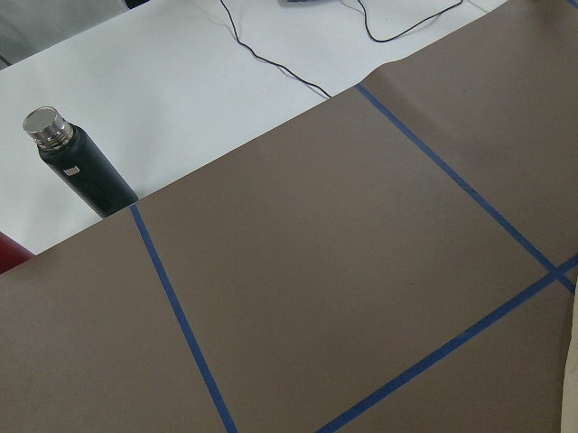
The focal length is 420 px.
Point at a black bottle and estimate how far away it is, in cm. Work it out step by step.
Pixel: (67, 148)
Opposite edges: (62, 178), (95, 145)
Apparent size = √((95 − 62)² + (178 − 145)²) = 47 px
Physical size ≈ 6.6 cm
Distance = focal length × physical size / apparent size = 420 × 6.6 / 47 = 59.0 cm
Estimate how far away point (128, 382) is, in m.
0.490
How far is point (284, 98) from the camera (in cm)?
84.4
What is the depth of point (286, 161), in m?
0.624
